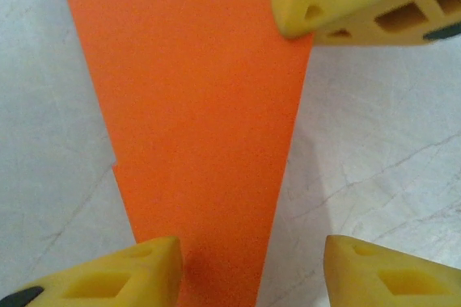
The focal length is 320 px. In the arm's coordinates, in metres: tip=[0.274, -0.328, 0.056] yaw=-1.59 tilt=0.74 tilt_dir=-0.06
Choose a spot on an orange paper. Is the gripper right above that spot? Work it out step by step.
Orange paper: pixel (175, 136)
Spot straight below the gripper: (248, 246)
Gap right in the image: about -0.028 m
Gap up in the image: about 0.041 m
Image right, in the arm's axes = (cos(yaw), sin(yaw)) = (cos(-1.59), sin(-1.59)) = (-0.019, -1.000)
Image up, in the arm's axes = (-sin(yaw), cos(yaw)) = (1.000, -0.019)
Move = gap right * image right + gap up * image up = -0.028 * (-0.019, -1.000) + 0.041 * (1.000, -0.019) = (0.042, 0.027) m
Target = tip + move = (0.274, -0.328) + (0.042, 0.027) = (0.316, -0.301) m
Length of the move = sqrt(0.042^2 + 0.027^2) = 0.050 m
Lined up (within 0.02 m)? 0.050 >= 0.02, so no
